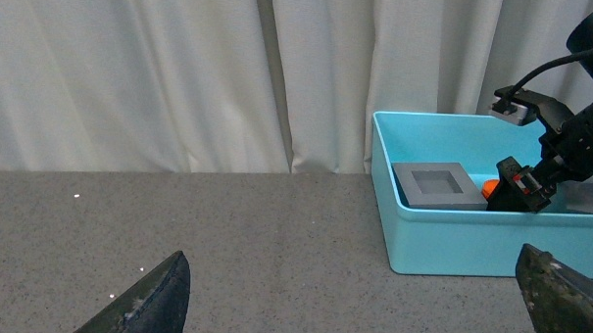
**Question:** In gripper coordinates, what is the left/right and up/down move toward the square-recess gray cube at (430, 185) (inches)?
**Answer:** Right 5.3 inches, then down 6.6 inches

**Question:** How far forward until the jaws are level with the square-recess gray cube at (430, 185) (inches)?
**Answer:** 13.2 inches

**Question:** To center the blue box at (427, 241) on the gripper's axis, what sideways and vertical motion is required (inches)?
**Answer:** Right 4.5 inches, then down 7.4 inches

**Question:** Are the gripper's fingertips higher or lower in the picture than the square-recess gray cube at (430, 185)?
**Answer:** Lower

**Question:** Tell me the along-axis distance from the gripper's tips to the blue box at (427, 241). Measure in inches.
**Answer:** 9.9 inches

